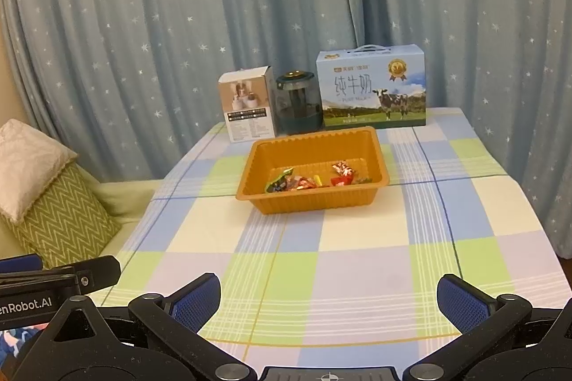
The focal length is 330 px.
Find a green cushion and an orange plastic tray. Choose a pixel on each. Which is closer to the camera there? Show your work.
Green cushion: at (67, 225), depth: about 95.1 cm
Orange plastic tray: at (311, 155), depth: about 74.0 cm
Compare the depths: 74.0 < 95.1
Closer: orange plastic tray
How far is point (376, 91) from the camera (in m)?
0.819
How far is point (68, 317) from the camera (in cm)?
6.3
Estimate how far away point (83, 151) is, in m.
1.214
